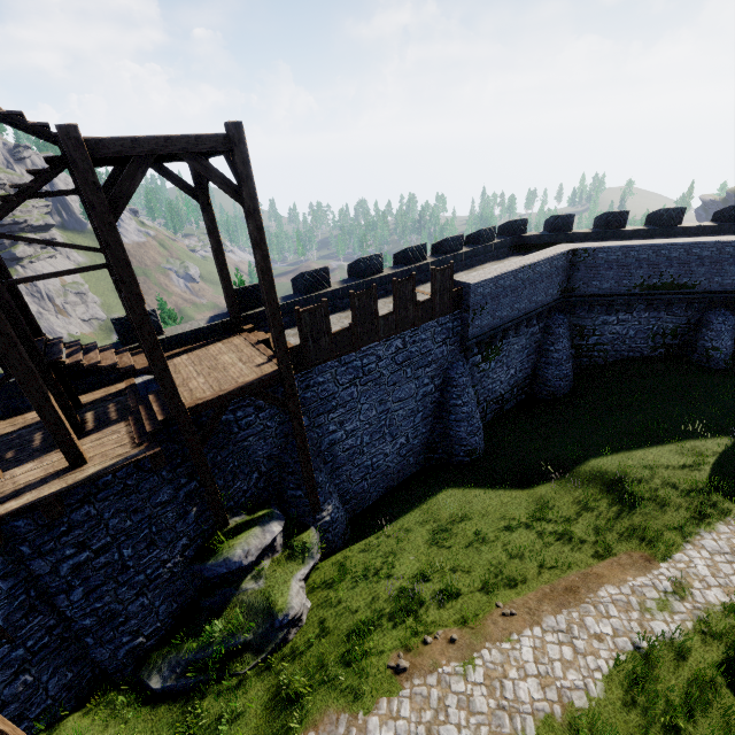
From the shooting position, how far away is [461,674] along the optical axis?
9164 millimetres

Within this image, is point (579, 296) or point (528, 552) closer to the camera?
point (528, 552)

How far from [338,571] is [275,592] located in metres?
2.46

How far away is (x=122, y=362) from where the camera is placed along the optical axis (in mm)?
10391

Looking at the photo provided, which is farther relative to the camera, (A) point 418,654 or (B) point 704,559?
(B) point 704,559

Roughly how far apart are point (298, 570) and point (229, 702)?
138 inches

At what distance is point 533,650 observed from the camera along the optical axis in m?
9.48

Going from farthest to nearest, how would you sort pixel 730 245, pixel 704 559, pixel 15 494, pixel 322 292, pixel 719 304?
pixel 719 304, pixel 730 245, pixel 322 292, pixel 704 559, pixel 15 494

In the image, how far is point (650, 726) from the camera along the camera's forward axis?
8039mm

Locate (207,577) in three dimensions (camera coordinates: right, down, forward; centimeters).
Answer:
(-480, 627, 1100)

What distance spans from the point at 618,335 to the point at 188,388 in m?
23.1

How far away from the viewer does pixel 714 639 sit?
30.5 feet

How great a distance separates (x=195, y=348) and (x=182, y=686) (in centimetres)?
962

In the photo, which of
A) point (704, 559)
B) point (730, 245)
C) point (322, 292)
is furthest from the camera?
point (730, 245)

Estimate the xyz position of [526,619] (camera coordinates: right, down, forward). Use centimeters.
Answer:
(444, 704, 1026)

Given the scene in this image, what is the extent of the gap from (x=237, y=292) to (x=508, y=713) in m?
14.6

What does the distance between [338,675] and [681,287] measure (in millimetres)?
23526

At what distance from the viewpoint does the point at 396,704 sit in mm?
8758

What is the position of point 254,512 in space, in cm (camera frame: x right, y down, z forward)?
(-370, 475, 1202)

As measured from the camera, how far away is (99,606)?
9172 millimetres

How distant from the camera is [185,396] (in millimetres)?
9852

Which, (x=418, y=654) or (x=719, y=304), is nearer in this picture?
(x=418, y=654)

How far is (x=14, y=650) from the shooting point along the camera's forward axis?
831 cm
